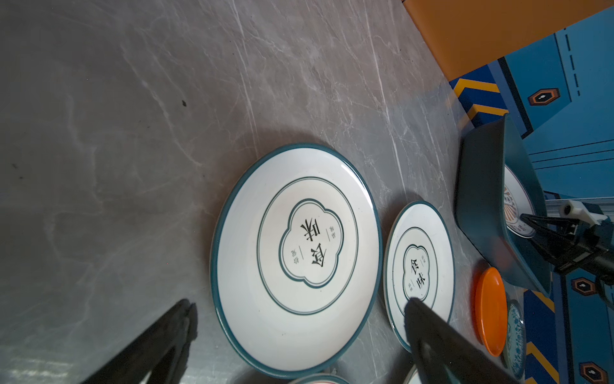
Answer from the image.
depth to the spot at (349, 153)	0.253 m
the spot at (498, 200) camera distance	0.335 m
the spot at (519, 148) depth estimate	0.465 m
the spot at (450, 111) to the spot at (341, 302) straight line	0.428 m
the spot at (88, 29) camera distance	0.131 m
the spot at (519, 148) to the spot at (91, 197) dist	0.694 m
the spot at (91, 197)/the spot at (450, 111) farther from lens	The spot at (450, 111)
